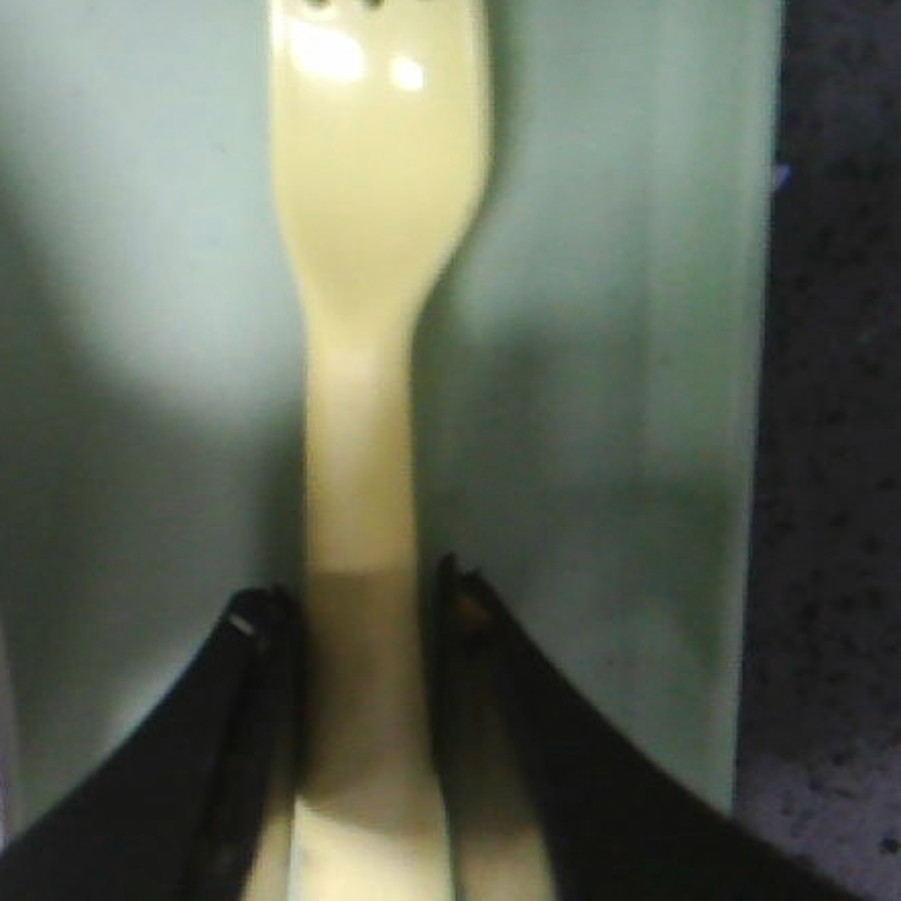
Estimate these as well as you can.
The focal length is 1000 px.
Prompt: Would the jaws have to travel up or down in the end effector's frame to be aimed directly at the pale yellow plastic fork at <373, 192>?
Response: Up

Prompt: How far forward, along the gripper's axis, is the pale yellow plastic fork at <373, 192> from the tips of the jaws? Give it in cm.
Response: 0.8 centimeters

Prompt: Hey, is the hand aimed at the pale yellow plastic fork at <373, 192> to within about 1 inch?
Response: No

